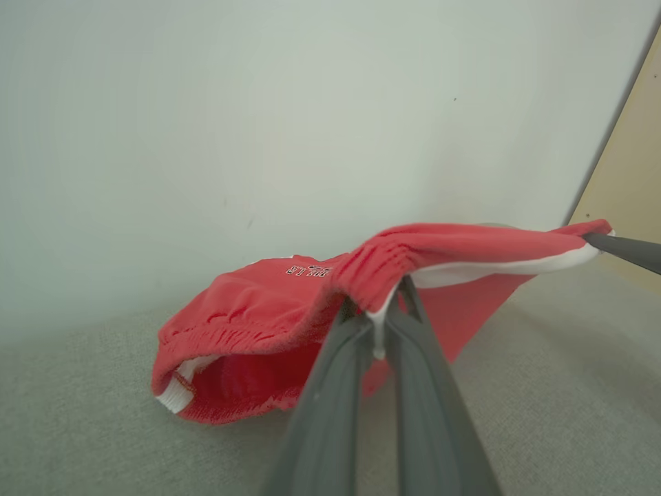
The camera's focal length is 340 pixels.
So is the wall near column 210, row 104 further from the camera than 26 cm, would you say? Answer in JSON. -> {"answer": true}
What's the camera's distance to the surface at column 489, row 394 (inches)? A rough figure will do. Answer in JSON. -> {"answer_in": 11}
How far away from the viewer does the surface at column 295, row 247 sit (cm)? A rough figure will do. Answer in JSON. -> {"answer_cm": 54}
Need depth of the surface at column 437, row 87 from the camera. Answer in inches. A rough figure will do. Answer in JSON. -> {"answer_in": 22}
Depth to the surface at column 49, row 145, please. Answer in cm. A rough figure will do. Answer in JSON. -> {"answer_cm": 34}
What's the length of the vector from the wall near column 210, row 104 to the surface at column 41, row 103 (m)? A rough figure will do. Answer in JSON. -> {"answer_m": 0.15}
